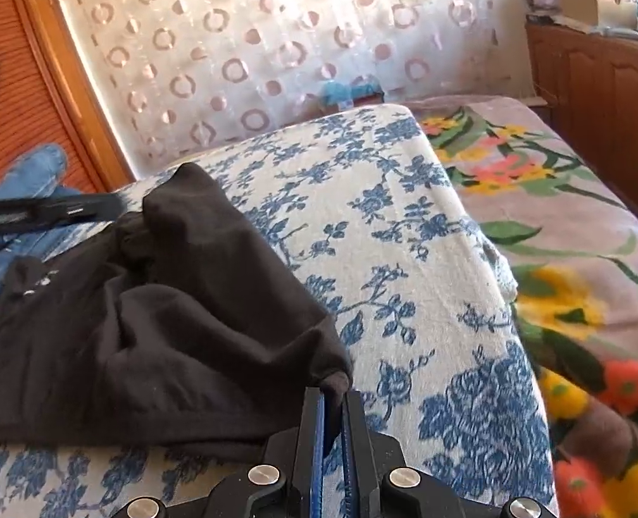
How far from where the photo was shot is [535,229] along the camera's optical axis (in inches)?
23.49

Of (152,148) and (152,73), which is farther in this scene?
(152,148)

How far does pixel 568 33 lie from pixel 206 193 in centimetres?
176.9

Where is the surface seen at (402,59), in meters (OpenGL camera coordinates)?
(0.423, 1.054, -1.825)

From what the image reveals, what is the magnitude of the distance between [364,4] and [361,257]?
1976mm

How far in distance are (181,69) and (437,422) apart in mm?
2278

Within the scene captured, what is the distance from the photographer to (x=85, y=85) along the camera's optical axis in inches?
73.78

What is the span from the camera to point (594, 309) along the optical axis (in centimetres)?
41.8

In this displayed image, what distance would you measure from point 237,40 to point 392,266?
2.068m

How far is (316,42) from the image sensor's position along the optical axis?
5.988 feet

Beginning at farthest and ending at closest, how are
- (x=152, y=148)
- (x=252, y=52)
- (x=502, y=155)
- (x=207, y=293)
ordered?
(x=152, y=148) > (x=252, y=52) > (x=502, y=155) > (x=207, y=293)

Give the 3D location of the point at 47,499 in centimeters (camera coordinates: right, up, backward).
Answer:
(-13.8, -11.5, -13.1)

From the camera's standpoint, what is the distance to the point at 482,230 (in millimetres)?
639

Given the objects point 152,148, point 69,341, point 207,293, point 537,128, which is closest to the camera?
point 207,293

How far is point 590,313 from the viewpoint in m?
0.416

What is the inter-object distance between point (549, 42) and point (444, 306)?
196.2 centimetres

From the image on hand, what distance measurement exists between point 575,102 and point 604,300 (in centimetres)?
144.8

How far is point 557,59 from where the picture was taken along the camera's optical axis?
4.615ft

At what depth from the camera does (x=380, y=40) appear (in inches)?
70.35

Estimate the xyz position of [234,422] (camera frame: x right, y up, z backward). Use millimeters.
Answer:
(-33, -62, -138)

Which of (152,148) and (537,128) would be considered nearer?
(537,128)

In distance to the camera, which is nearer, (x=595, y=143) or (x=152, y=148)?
(x=595, y=143)

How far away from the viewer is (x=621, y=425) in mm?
284
